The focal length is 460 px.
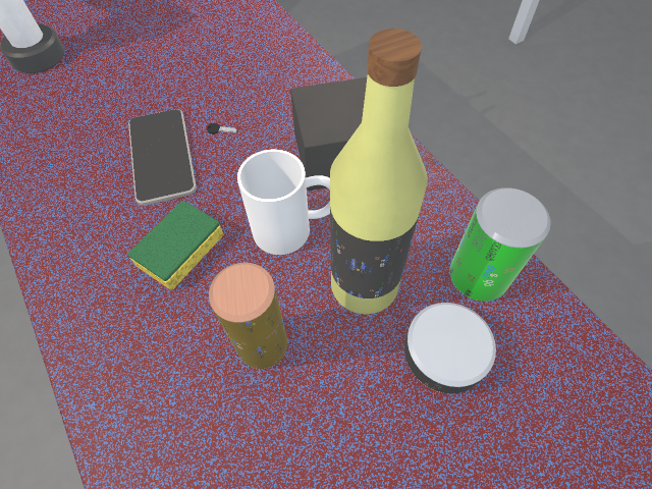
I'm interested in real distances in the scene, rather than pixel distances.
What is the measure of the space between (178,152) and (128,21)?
33.4 cm

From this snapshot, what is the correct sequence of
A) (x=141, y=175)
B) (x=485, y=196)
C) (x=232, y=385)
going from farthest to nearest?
(x=141, y=175) > (x=232, y=385) > (x=485, y=196)

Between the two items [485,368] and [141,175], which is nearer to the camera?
[485,368]

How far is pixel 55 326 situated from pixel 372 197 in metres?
0.384

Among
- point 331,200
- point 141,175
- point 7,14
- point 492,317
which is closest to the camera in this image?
point 331,200

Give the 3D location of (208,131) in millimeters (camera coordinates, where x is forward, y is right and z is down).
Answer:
(641, -164, -157)

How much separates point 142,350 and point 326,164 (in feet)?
0.955

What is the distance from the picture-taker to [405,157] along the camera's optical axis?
0.319 metres

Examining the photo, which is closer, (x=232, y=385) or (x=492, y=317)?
(x=232, y=385)

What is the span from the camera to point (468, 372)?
0.430m

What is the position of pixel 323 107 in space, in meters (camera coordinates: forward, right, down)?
(0.552, -0.003, -0.164)

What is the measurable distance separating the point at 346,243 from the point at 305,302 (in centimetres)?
13.9

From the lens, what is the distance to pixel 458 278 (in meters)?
0.494

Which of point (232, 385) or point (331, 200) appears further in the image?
point (232, 385)

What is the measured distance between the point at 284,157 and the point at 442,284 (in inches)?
8.81

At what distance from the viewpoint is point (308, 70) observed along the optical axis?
27.93 inches

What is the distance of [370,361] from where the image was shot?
0.472 m

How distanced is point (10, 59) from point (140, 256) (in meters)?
0.439

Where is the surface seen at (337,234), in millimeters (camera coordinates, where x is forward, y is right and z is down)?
(394, 10, -8)

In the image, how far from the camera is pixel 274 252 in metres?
0.535

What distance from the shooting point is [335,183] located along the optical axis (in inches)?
13.77

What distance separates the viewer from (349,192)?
13.34 inches

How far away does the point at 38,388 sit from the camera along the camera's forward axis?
1382 mm
